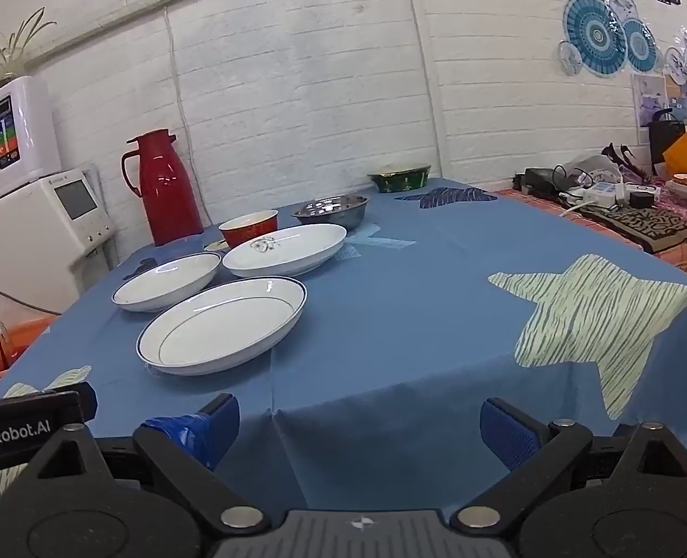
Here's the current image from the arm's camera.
- How far does pixel (539, 363) sit from pixel (133, 64)? In centimeters, please.
- Pixel (133, 64) and pixel (539, 363) sit about 116.7 centimeters from each other.
- Give me the depth of the cluttered side table. In centimeters, please.
- In this image, the depth of the cluttered side table is roughly 78.1 centimeters.
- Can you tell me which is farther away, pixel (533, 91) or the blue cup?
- I can't answer that: there isn't a blue cup in the photo.
- Point to the red bowl.
- (249, 227)
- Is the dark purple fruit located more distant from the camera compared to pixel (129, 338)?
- I don't see a dark purple fruit.
- The green bowl — depth? In centimeters, please.
- The green bowl is at a depth of 95.2 centimeters.
- I'm wondering how far pixel (498, 150) is from pixel (627, 141). In centimeters, please.
- The straight-line distance between pixel (627, 141) and pixel (498, 150) is 58.7 centimeters.
- Estimate depth: the flower-patterned plate. In centimeters, please.
- The flower-patterned plate sits 62.8 centimeters from the camera.
